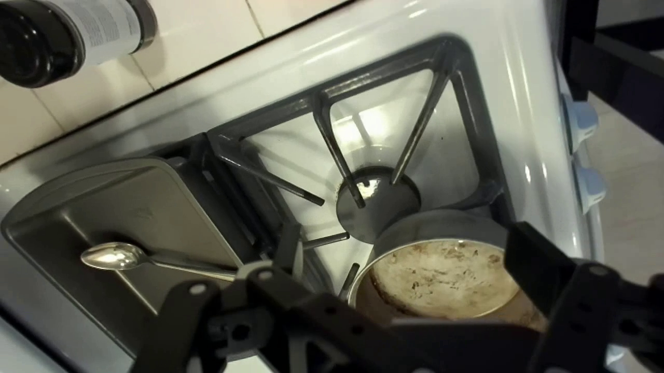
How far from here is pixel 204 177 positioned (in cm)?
34.1

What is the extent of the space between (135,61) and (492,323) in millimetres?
331

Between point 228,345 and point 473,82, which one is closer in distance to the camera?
point 228,345

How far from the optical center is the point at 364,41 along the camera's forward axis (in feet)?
0.93

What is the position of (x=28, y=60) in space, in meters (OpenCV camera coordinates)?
(-0.168, -0.070, 0.209)

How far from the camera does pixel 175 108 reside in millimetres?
339

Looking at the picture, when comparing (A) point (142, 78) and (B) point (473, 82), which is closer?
(B) point (473, 82)

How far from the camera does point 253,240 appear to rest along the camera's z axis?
401 millimetres

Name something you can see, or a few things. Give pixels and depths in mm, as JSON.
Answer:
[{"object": "dark-capped bottle", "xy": [106, 31], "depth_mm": 246}]

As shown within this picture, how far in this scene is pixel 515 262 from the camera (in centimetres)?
15.2

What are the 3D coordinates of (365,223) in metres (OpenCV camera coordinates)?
(0.029, 0.033, 0.361)

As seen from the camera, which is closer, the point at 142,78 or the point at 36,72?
the point at 36,72

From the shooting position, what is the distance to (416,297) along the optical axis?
0.36 metres

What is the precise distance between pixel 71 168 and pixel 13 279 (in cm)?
14.8

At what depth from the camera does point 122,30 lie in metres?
0.26

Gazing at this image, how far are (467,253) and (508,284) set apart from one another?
0.05 meters

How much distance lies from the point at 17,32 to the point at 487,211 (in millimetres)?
344

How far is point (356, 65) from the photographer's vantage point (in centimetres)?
29.4
